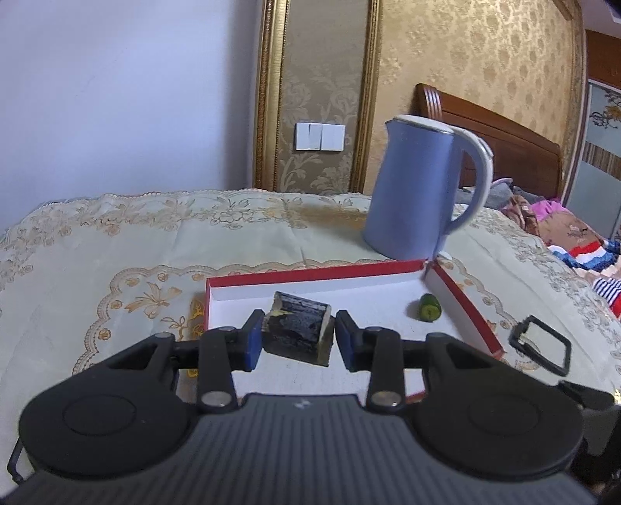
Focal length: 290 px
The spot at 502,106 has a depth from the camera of 118.8 cm.
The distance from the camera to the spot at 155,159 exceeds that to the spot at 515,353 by 53.5 cm.
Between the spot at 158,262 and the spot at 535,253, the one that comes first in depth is the spot at 158,262.
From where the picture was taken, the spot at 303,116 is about 85.0 cm away.
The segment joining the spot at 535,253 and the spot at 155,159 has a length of 113.0 cm.
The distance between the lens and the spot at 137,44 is 61.9 cm.
